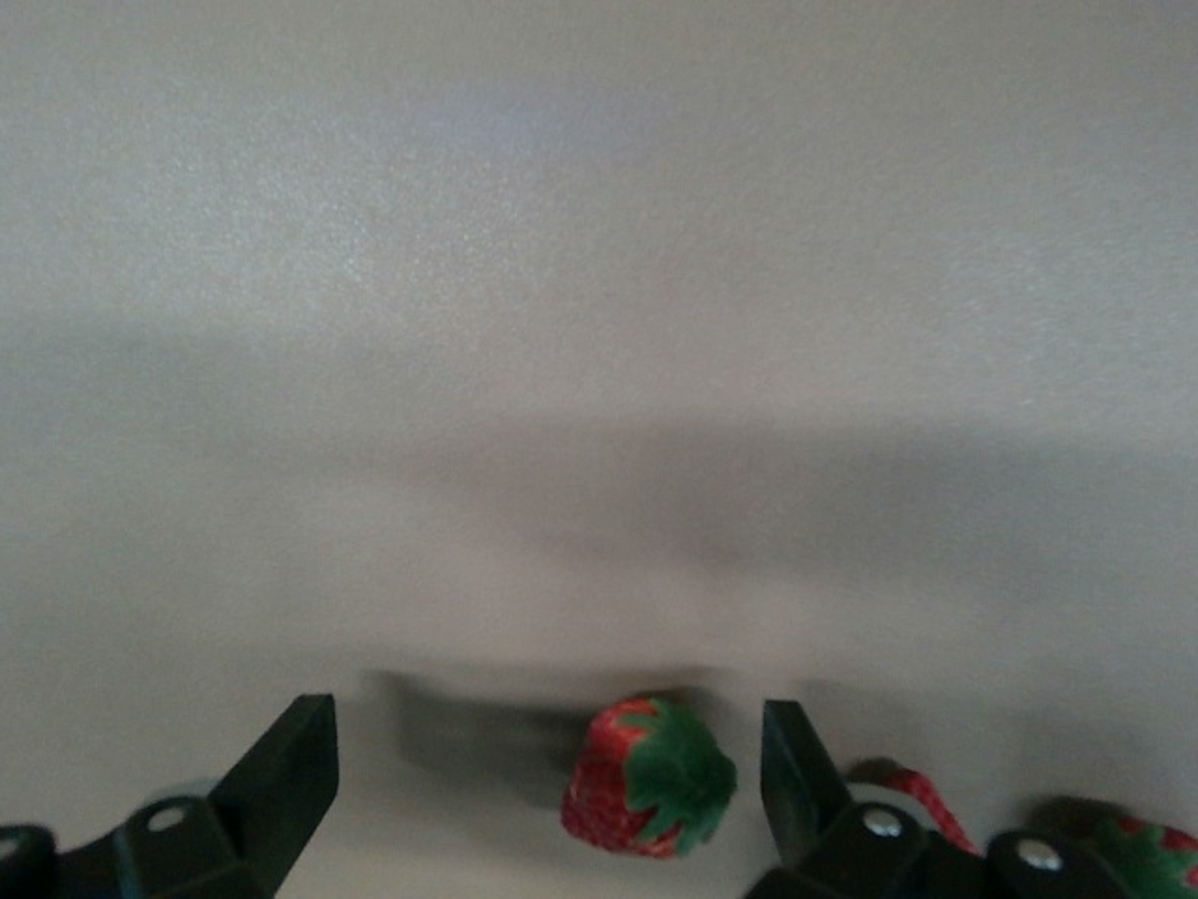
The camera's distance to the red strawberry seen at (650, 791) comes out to 14.1 cm.
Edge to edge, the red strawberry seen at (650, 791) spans 3.1 cm.
